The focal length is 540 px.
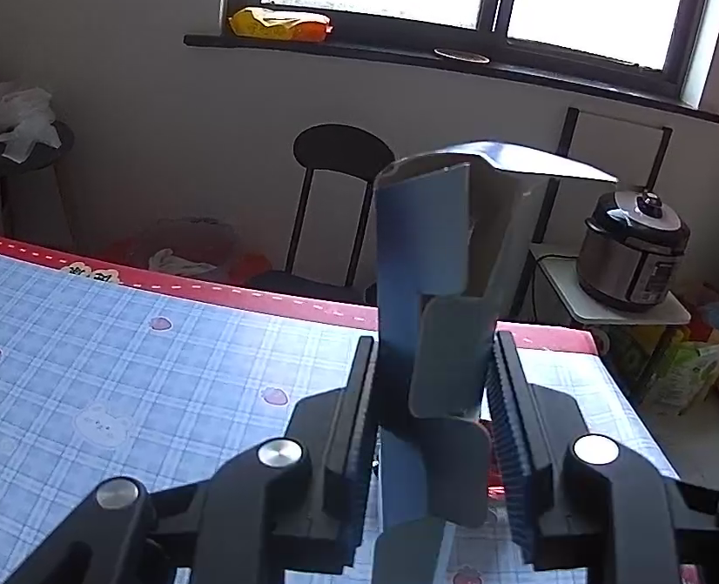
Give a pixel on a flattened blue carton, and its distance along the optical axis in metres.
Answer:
[437, 350], 0.102 metres

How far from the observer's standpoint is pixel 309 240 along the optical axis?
1.541 meters

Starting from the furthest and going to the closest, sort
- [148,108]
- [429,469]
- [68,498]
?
[148,108], [68,498], [429,469]

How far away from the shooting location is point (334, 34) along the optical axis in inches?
51.75

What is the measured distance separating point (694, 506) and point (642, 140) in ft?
5.347

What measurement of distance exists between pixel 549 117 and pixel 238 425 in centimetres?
122.2

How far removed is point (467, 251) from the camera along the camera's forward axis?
0.092 m

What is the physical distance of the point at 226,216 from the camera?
1482 mm

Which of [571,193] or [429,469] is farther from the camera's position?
[571,193]

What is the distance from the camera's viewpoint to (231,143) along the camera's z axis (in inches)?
53.53

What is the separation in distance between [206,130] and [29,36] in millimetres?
610

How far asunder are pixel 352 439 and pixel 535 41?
5.153 feet

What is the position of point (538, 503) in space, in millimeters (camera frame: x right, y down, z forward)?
(24, 31, 69)

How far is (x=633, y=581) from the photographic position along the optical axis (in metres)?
0.049

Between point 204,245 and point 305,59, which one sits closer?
point 305,59

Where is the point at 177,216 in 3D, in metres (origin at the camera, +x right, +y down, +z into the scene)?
(-0.528, -0.204, 1.473)

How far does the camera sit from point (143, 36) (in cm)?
118.3

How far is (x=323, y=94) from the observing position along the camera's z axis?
51.10 inches
